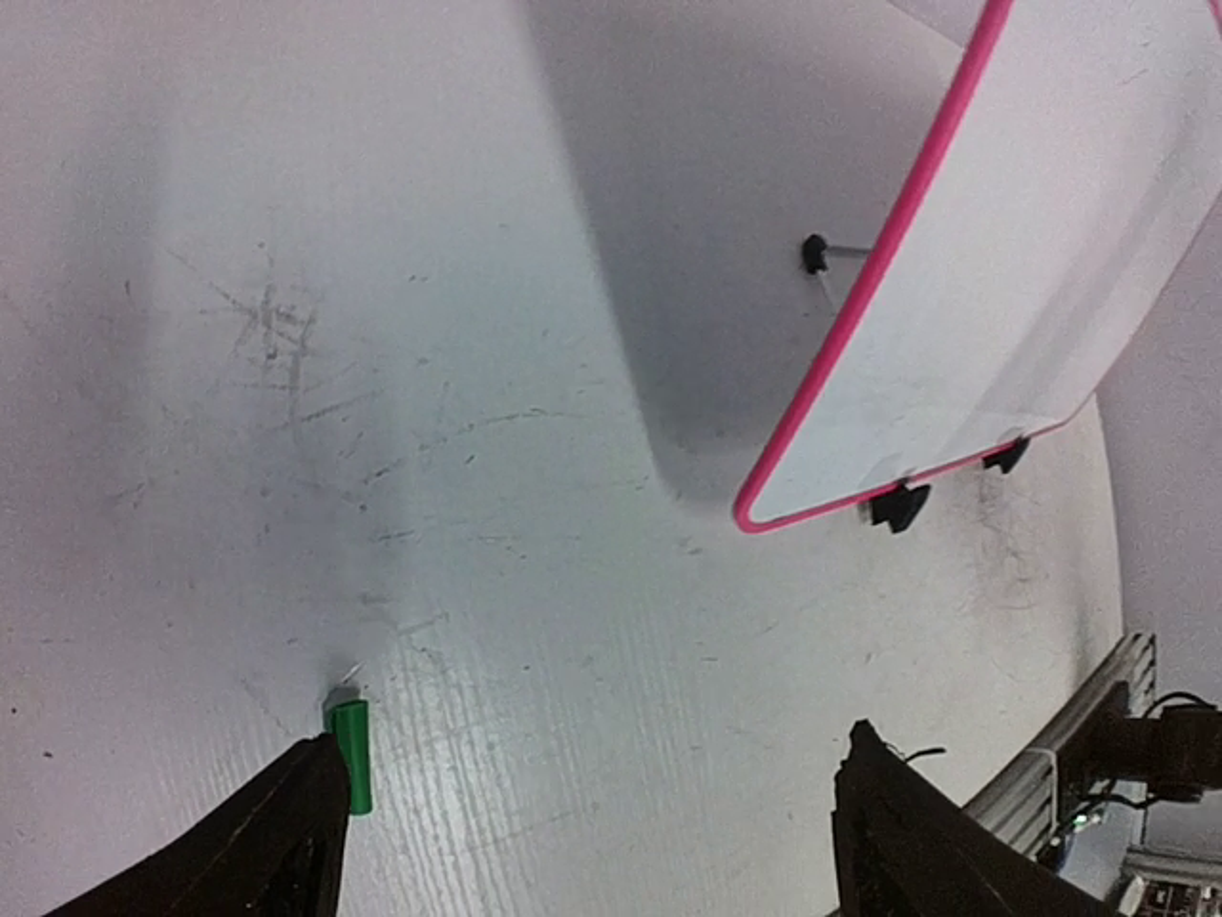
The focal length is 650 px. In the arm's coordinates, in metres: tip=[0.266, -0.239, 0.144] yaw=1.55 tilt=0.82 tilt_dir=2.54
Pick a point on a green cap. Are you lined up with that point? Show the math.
Green cap: at (346, 717)
Going straight down, the gripper lands at: (391, 664)
Error right in the picture ≈ -0.018 m
Error up in the picture ≈ -0.018 m
Picture right, in the arm's axes = (cos(yaw), sin(yaw)) = (cos(1.55), sin(1.55)) = (0.021, 1.000)
Picture up, in the arm's axes = (-sin(yaw), cos(yaw)) = (-1.000, 0.021)
Move = error right × picture right + error up × picture up = -0.018 × (0.021, 1.000) + (-0.018) × (-1.000, 0.021) = (0.018, -0.018) m
Goal = tip + move = (0.266, -0.239) + (0.018, -0.018) = (0.284, -0.257) m
Distance to move = √(0.018² + (-0.018)²) = 0.025 m
Lined up (within 0.02 m)? 0.025 ≥ 0.02, so no
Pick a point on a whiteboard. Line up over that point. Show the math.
Whiteboard: at (1062, 186)
Going straight down, the gripper lands at: (391, 664)
Error right in the picture ≈ 0.185 m
Error up in the picture ≈ 0.168 m
Picture right, in the arm's axes = (cos(yaw), sin(yaw)) = (cos(1.55), sin(1.55)) = (0.021, 1.000)
Picture up, in the arm's axes = (-sin(yaw), cos(yaw)) = (-1.000, 0.021)
Move = error right × picture right + error up × picture up = 0.185 × (0.021, 1.000) + 0.168 × (-1.000, 0.021) = (-0.164, 0.189) m
Goal = tip + move = (0.266, -0.239) + (-0.164, 0.189) = (0.102, -0.050) m
Distance to move = √((-0.164)² + 0.189²) = 0.250 m
Lined up before moving (within 0.02 m)? 0.250 ≥ 0.02, so no
